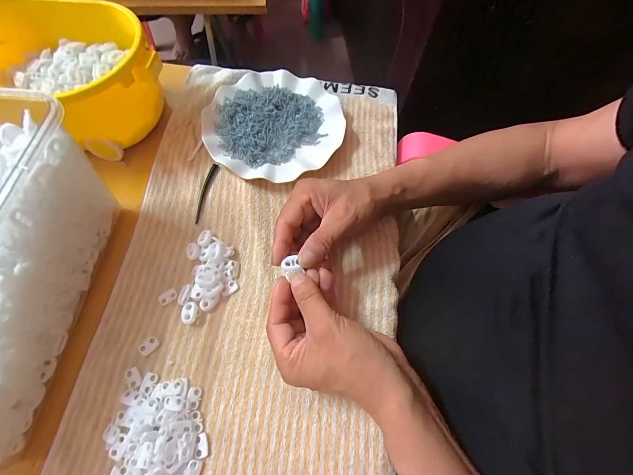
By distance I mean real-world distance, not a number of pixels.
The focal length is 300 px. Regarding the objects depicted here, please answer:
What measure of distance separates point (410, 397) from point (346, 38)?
74.77 inches

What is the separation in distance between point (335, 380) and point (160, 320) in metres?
0.193

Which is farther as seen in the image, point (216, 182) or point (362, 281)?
point (216, 182)

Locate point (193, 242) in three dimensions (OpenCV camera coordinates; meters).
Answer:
(-0.140, 0.006, 0.338)

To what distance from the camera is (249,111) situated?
400mm

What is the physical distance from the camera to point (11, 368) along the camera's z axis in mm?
226

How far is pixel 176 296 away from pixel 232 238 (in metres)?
0.085

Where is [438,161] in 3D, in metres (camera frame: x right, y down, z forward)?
(0.143, -0.089, 0.345)

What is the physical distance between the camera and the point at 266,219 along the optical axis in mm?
352

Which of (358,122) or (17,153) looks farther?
(358,122)

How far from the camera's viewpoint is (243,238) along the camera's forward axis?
13.52 inches

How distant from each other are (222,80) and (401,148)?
283 millimetres

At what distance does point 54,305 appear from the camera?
26.6cm

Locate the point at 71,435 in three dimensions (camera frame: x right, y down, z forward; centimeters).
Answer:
(-22.1, 17.9, 26.7)

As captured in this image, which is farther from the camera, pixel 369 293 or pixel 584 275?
pixel 369 293

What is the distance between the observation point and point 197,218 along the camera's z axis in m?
0.351

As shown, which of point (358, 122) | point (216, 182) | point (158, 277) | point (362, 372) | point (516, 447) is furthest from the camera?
point (358, 122)

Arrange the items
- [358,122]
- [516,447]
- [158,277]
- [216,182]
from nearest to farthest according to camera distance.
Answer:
[516,447], [158,277], [216,182], [358,122]

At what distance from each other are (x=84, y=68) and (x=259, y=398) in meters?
0.441

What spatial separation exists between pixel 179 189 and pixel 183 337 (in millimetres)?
179

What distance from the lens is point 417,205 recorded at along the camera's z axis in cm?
33.8

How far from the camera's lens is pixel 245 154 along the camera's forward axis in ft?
1.228

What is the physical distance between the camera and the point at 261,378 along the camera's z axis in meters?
0.284
